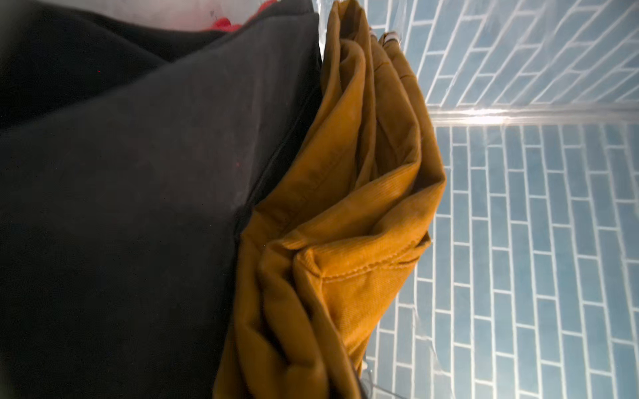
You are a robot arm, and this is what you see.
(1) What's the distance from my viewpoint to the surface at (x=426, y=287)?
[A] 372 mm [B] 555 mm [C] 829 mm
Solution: B
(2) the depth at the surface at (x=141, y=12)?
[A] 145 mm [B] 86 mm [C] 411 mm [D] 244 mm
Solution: B
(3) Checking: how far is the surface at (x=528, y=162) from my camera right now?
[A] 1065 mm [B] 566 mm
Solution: B
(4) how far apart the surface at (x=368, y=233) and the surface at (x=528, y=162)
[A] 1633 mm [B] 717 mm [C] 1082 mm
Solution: B
